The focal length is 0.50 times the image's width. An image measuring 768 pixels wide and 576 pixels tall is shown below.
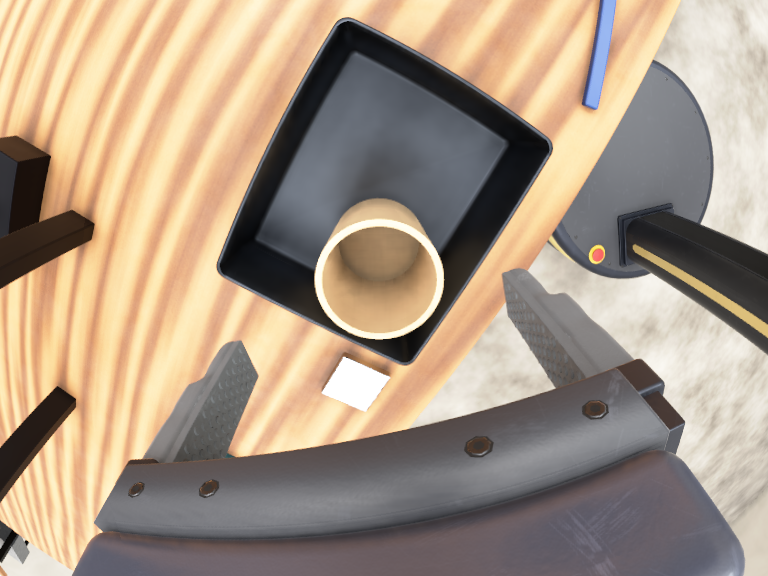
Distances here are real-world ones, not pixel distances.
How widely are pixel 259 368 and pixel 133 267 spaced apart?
0.527ft

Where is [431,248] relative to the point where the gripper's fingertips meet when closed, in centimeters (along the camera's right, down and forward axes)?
(3.2, -3.9, 6.2)

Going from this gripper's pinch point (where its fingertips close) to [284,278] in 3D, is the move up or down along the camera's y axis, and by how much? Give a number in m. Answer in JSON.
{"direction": "up", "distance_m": 0.024}

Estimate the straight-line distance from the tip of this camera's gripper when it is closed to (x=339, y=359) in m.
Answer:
0.206

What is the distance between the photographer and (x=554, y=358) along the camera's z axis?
0.332 ft

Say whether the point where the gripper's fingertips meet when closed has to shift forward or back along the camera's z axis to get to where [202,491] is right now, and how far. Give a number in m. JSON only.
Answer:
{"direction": "back", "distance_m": 0.095}

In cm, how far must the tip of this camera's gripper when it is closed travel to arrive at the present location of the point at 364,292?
13.6

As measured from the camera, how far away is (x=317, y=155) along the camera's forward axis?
282mm

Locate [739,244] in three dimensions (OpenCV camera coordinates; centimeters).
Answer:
(69.8, -8.5, 52.3)

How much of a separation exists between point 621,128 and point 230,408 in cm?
94.3

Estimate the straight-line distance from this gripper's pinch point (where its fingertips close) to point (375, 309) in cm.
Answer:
11.3

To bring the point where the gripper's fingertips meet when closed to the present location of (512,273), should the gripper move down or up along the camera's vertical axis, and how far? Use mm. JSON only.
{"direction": "up", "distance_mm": 22}

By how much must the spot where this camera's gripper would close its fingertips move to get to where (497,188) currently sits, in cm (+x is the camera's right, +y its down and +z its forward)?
(8.7, -8.8, 10.8)

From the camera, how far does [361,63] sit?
0.837ft

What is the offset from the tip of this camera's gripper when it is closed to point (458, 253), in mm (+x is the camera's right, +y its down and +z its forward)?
(59, -42, 122)

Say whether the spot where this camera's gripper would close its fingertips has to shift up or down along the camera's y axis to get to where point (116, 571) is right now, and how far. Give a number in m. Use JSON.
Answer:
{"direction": "down", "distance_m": 0.033}

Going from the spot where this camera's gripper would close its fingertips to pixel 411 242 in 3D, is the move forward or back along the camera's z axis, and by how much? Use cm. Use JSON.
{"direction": "forward", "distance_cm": 14.8}

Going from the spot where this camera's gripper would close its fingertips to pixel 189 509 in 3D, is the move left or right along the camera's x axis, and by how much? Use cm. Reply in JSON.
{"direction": "left", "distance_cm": 3.1}

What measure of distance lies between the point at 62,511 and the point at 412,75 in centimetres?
97.9

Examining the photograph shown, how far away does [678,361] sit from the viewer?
4.245 feet
